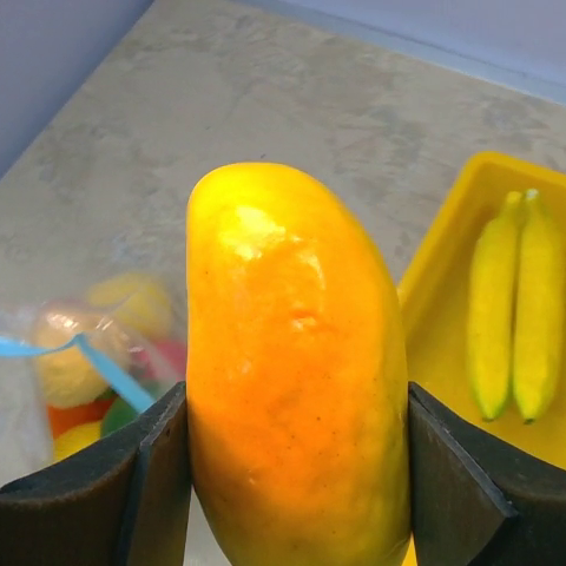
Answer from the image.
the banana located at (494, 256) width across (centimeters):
3.3
